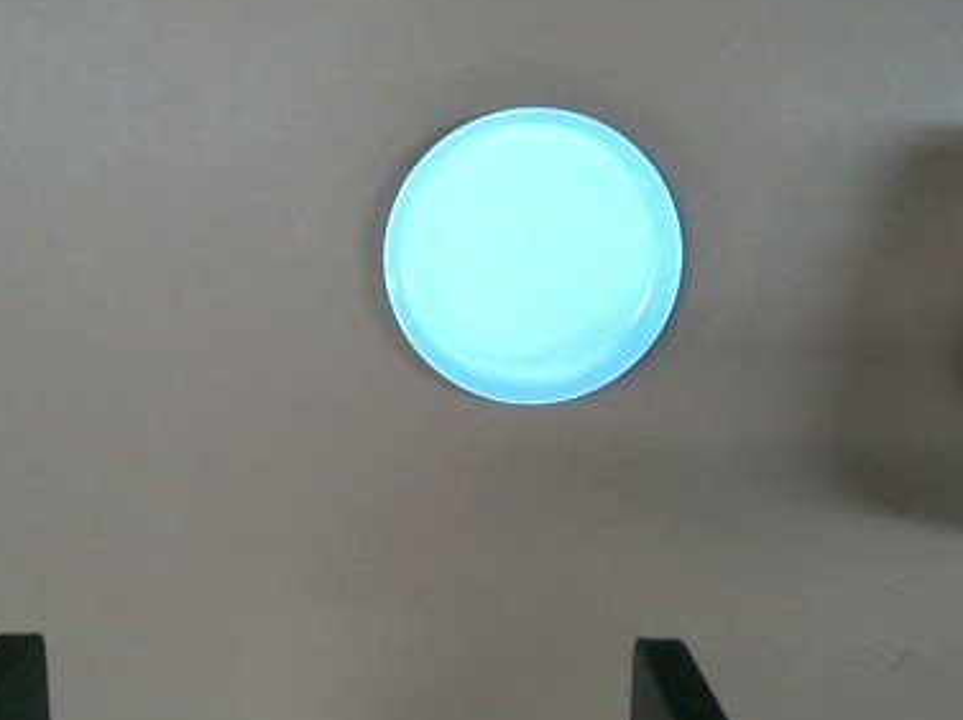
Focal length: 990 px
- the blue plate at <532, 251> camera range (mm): 628
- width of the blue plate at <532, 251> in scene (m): 0.185
